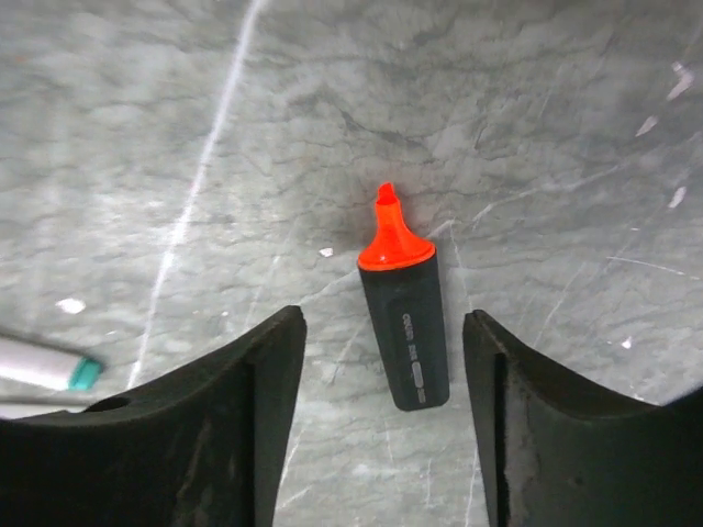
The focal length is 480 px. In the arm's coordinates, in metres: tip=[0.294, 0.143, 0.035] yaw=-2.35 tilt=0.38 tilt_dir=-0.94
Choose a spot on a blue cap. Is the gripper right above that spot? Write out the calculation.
Blue cap: at (87, 372)
Going straight down, the gripper lands at: (382, 291)
Gap right in the picture ≈ -0.117 m
Gap up in the picture ≈ -0.038 m
Picture right, in the arm's axes = (cos(yaw), sin(yaw)) = (cos(-2.35), sin(-2.35)) = (-0.703, -0.711)
Picture up, in the arm's axes = (-sin(yaw), cos(yaw)) = (0.711, -0.703)
Move = gap right × picture right + gap up × picture up = -0.117 × (-0.703, -0.711) + (-0.038) × (0.711, -0.703) = (0.055, 0.110) m
New position = tip + move = (0.294, 0.143) + (0.055, 0.110) = (0.349, 0.253) m
Distance to move = √(0.055² + 0.110²) = 0.123 m
Lined up (within 0.02 m)? 0.123 ≥ 0.02, so no
